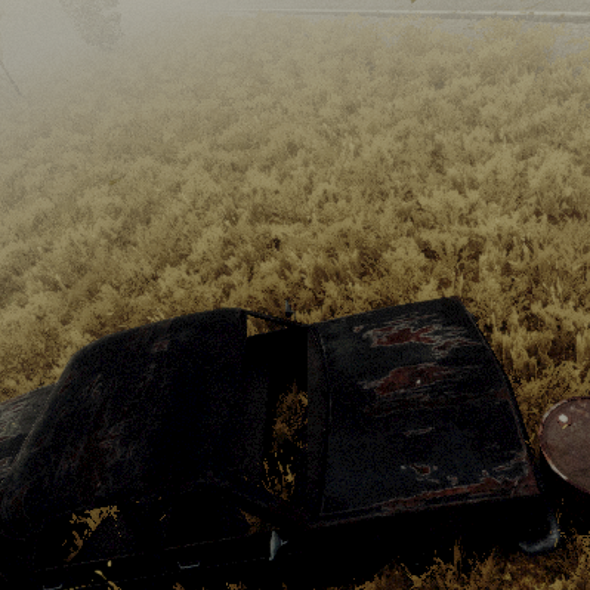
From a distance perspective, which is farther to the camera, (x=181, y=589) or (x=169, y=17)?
(x=169, y=17)

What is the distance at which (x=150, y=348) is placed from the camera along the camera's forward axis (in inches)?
132

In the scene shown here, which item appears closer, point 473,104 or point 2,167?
point 473,104

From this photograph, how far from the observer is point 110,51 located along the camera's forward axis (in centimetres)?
2844

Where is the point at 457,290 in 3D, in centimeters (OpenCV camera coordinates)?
(163, -7, 466)

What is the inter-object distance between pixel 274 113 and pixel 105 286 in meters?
6.11

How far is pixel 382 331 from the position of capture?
3.50 meters

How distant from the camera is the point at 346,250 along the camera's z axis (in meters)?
5.57

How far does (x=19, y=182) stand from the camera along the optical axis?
37.8 ft

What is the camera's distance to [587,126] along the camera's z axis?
5.63 meters

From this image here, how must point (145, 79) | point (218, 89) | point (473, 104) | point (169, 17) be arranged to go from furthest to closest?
point (169, 17) → point (145, 79) → point (218, 89) → point (473, 104)

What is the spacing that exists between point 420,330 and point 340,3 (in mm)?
20561

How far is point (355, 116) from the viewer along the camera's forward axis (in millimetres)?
8712

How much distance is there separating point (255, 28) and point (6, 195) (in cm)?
1279

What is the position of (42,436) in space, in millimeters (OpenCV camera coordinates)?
(-1534, 840, 3120)

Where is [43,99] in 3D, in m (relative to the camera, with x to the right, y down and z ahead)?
(-10.91, -8.60, 20.40)

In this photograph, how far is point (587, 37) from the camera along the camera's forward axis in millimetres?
8415

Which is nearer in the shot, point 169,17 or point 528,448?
point 528,448

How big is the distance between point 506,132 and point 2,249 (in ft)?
28.4

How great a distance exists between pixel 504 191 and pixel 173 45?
22900mm

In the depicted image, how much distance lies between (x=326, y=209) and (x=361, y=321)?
2420 mm

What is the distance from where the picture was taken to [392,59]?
1036 cm

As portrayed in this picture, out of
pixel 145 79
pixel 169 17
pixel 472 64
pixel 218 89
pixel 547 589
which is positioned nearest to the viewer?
pixel 547 589
